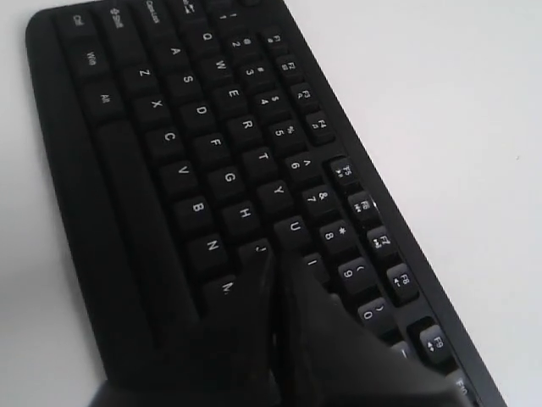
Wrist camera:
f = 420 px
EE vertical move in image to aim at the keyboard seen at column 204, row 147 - Up.
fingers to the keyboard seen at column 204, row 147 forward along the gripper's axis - 3.6 inches.
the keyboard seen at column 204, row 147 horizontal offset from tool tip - Left by 1.3 inches.
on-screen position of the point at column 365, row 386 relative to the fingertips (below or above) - Below.
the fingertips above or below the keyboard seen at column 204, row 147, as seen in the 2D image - Below.
